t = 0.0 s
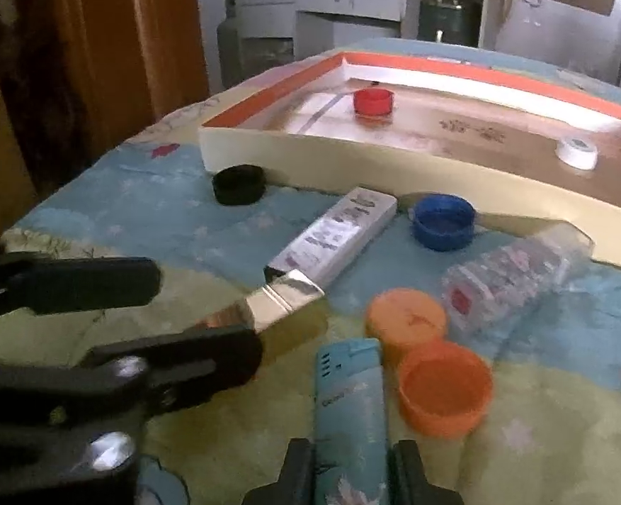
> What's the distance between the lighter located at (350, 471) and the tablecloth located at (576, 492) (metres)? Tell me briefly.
roughly 0.072 m
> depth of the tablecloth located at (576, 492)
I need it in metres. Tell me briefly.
Roughly 0.100 m from the viewpoint.
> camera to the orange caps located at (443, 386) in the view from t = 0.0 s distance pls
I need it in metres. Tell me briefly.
Around 0.128 m.
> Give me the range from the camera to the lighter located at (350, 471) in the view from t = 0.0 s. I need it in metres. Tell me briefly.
Maybe 0.104 m.
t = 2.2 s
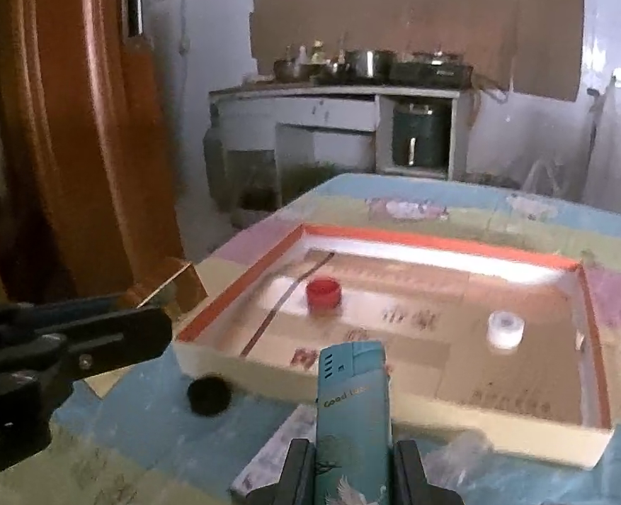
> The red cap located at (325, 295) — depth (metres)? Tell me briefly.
0.367 m from the camera.
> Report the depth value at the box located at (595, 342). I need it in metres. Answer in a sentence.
It's about 0.263 m away.
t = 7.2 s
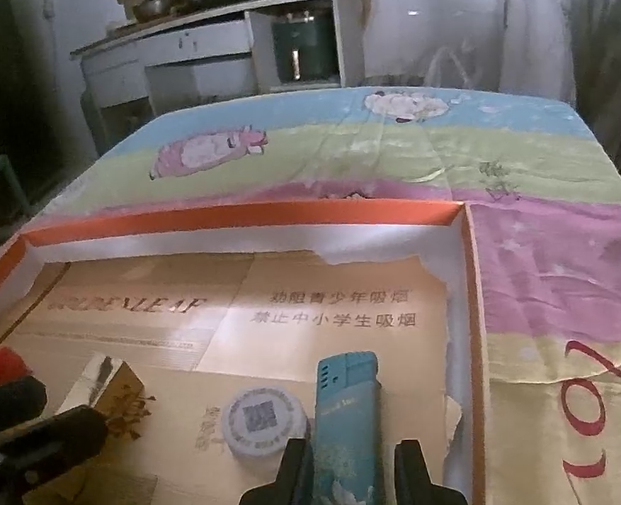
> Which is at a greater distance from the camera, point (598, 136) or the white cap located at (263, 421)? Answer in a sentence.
The farther one is point (598, 136).
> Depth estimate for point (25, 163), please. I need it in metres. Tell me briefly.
Roughly 2.289 m.
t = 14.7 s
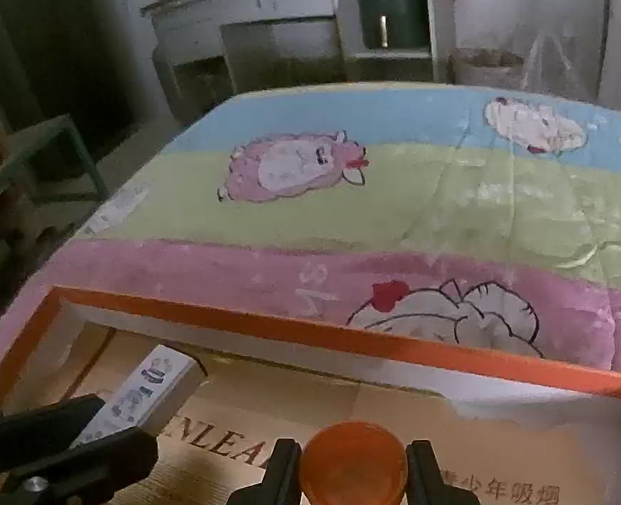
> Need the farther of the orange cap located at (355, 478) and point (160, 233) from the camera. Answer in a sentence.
It's point (160, 233).
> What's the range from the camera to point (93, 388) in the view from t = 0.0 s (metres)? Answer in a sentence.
The camera is 0.076 m from point (93, 388) in the view from t = 0.0 s.
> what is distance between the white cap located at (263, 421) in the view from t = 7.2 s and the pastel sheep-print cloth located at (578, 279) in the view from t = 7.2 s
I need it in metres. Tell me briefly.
approx 0.170 m
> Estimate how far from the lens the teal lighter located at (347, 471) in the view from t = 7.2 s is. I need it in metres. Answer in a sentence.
It's 0.119 m away.
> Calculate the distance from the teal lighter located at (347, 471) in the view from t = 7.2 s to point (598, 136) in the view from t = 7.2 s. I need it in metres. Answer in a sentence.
I get 1.424 m.
